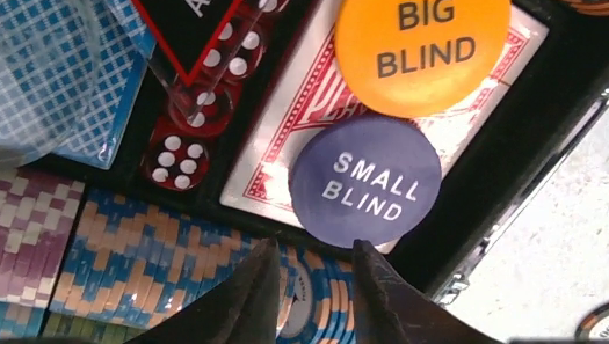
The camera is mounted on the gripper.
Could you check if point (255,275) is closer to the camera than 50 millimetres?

No.

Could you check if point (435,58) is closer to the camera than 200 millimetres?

Yes.

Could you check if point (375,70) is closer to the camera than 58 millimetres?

No.

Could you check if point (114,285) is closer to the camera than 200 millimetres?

Yes.

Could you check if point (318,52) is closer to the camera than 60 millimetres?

No.

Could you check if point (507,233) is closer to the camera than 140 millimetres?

No.

